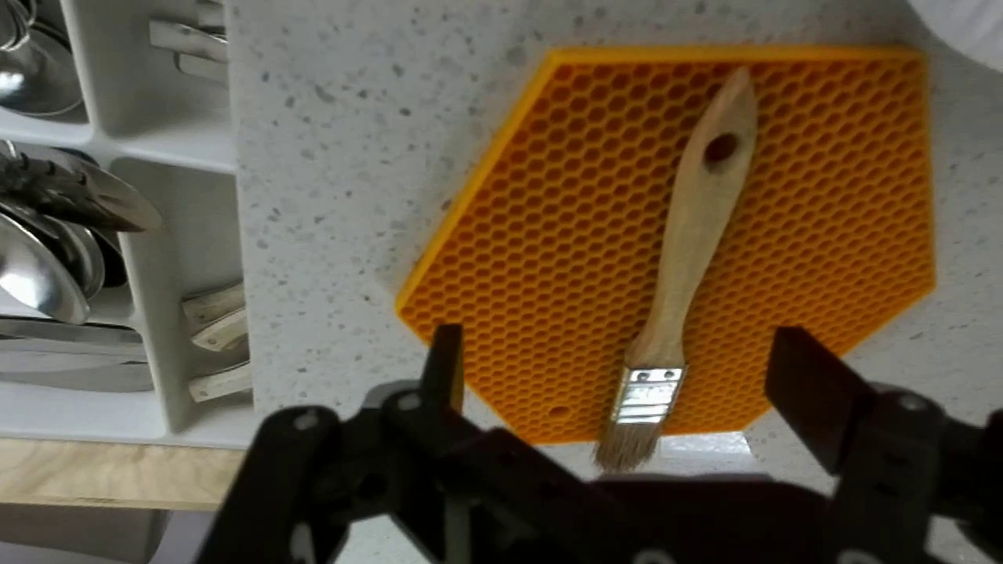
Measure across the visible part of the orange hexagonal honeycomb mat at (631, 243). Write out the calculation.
Physical size ≈ 16.7 cm
Opposite edges: (426, 250), (932, 235)
Size in the image = √((932 - 426)² + (250 - 235)²) = 506 px
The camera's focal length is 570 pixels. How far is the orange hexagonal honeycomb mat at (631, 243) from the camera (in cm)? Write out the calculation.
Distance = focal length × physical size / size in the image = 570 × 16.7 / 506 = 18.8 cm
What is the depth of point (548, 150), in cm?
15.6
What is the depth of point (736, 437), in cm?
27.3
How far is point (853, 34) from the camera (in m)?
0.151
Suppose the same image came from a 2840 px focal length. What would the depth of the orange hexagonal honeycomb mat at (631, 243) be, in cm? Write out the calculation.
Distance = focal length × physical size / size in the image = 2840 × 16.7 / 506 = 93.7 cm
